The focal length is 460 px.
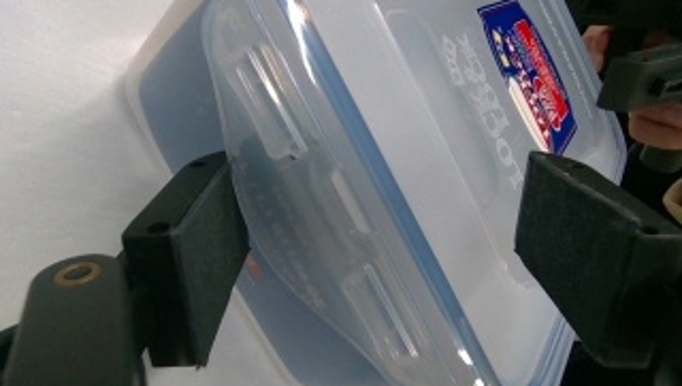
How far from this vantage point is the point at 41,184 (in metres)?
0.108

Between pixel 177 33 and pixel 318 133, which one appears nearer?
pixel 318 133

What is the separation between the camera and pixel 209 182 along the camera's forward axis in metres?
0.081

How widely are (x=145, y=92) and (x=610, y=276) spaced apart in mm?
105

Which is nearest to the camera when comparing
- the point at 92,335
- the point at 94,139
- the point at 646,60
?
the point at 92,335

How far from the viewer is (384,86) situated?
3.22 inches

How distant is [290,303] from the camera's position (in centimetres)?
10.6

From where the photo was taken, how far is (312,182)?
0.077 metres

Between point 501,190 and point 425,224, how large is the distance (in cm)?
2.9

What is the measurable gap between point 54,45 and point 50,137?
1.01 inches

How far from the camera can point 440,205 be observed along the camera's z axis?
8.4 centimetres

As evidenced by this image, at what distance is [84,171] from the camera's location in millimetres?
115

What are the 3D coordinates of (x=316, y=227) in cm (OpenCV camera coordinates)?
(-0.4, 0.6, 8.0)

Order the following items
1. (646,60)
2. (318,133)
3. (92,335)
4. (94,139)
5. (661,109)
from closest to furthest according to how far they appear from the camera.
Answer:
1. (92,335)
2. (318,133)
3. (94,139)
4. (646,60)
5. (661,109)

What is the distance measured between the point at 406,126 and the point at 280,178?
0.024m

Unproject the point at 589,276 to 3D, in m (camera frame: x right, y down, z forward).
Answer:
(0.039, 0.013, 0.071)

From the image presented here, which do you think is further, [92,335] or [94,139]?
[94,139]

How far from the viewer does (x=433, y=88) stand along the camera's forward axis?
3.65 inches

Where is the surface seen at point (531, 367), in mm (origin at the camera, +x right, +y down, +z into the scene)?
(37, 34, 88)

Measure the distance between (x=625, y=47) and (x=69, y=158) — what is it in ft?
0.905

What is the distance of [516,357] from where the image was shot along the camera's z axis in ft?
0.283

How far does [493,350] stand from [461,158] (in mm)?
37

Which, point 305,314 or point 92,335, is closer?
point 92,335
